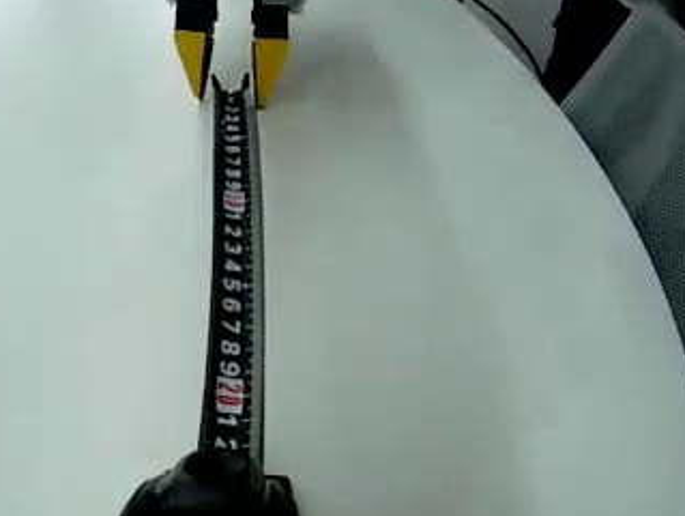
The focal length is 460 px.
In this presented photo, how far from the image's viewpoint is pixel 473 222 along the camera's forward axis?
25.4 cm

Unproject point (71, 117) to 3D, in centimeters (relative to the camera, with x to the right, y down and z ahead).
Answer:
(-17.6, -10.7, 26.7)

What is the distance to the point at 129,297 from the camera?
0.187m

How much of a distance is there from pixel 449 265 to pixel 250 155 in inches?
4.80

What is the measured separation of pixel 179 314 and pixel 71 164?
132mm

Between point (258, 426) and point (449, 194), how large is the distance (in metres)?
0.174

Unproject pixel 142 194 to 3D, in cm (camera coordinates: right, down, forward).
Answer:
(-10.4, -3.7, 22.7)

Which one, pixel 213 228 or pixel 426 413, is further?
pixel 213 228

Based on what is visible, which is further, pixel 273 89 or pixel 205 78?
pixel 273 89

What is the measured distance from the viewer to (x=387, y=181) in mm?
260

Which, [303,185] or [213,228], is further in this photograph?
[303,185]

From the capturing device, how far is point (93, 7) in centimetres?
40.9

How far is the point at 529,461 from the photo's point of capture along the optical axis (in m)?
0.176

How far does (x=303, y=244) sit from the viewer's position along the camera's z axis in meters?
0.221

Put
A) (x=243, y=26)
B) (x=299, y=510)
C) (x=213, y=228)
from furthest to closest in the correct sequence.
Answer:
(x=243, y=26)
(x=213, y=228)
(x=299, y=510)

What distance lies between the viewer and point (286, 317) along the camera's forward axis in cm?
19.5

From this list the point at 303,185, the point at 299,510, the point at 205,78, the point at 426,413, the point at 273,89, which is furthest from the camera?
the point at 273,89

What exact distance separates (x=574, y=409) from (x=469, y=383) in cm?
6.3

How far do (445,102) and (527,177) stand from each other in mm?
85

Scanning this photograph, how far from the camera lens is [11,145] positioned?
24.5cm

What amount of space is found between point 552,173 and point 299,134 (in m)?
0.185

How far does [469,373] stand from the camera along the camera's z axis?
7.69 inches

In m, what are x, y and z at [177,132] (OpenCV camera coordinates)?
(-0.096, -0.081, 0.263)
